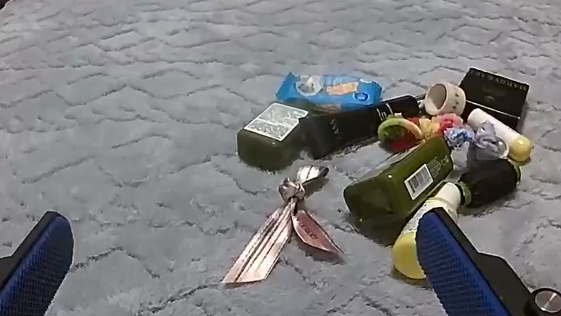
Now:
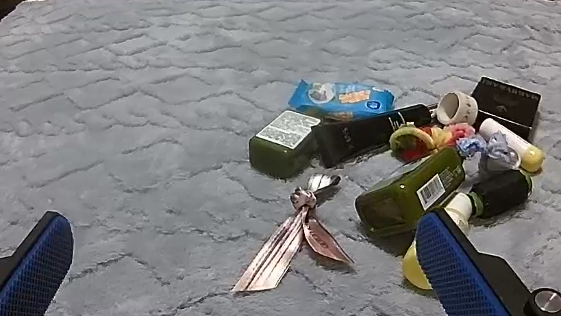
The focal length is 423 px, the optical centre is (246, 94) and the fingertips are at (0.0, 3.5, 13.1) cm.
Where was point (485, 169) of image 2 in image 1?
[474, 159]
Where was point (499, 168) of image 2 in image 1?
[488, 157]
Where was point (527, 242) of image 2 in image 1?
[517, 231]
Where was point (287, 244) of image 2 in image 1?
[277, 236]
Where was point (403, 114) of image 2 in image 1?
[390, 105]
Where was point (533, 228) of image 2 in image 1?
[523, 217]
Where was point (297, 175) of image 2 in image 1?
[286, 166]
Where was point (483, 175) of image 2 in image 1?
[472, 164]
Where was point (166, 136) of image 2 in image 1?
[155, 130]
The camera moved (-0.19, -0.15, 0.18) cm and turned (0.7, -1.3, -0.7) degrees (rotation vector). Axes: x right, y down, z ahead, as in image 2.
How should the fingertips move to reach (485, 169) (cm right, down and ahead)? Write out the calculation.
In image 1: (474, 159)
Lens distortion: too large to triangulate
Depth by eye: about 28.4 cm
Right of the camera: about 18.4 cm
Down from the camera: about 5.8 cm
From the fingertips = (right, down, depth) - fingertips = (18.4, 5.8, 28.4) - (0.0, 3.5, 13.1) = (18.4, 2.3, 15.3) cm
Would the fingertips close on that exact spot? no
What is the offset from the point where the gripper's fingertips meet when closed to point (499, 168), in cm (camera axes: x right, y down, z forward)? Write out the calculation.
In image 1: (488, 157)
Lens distortion: too large to triangulate
Depth by eye: about 27.3 cm
Right of the camera: about 19.0 cm
Down from the camera: about 5.6 cm
From the fingertips = (right, down, depth) - fingertips = (19.0, 5.6, 27.3) - (0.0, 3.5, 13.1) = (19.0, 2.1, 14.2) cm
Would the fingertips close on that exact spot? no
